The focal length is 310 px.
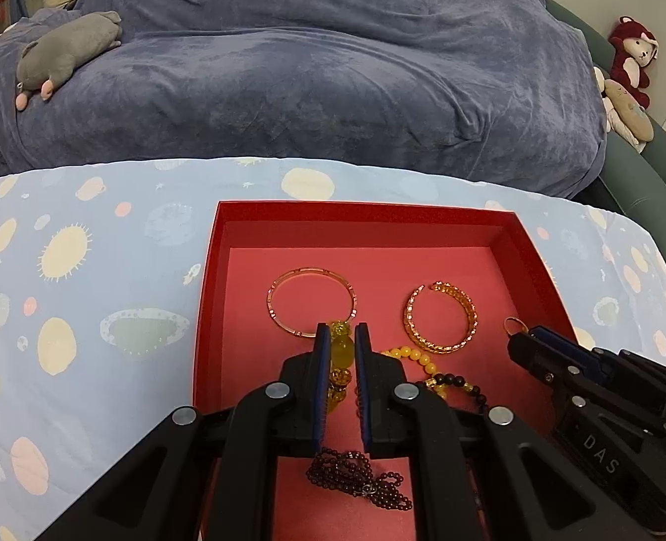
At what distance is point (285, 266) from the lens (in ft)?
0.745

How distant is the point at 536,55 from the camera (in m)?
0.732

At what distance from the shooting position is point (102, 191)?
247 millimetres

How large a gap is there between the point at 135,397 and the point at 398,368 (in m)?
0.170

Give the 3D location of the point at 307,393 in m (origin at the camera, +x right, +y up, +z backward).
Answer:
(-0.008, -0.035, -0.083)

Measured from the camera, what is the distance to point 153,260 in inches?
8.45

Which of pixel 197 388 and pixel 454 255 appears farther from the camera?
pixel 454 255

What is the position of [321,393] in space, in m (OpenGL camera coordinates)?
(-0.003, -0.036, -0.083)

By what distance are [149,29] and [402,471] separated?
1.365 m

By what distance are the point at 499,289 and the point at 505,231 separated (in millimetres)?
52

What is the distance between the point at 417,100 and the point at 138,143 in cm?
69.0

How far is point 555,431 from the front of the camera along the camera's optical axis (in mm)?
86

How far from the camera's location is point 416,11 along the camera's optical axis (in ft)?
2.395

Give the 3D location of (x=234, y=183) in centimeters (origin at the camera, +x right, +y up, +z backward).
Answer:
(-9.4, 8.1, -27.2)

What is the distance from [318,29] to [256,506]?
3.500 ft

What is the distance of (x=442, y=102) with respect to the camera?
642 mm

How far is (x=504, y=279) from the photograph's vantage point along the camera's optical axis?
247 mm

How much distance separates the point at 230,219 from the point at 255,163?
4.51 inches

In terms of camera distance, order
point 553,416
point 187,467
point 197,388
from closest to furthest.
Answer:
point 187,467 → point 197,388 → point 553,416

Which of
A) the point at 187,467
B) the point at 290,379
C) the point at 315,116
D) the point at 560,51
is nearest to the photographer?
the point at 187,467

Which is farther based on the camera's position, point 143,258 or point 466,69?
point 466,69

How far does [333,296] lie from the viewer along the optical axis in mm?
219

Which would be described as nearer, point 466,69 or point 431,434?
point 431,434
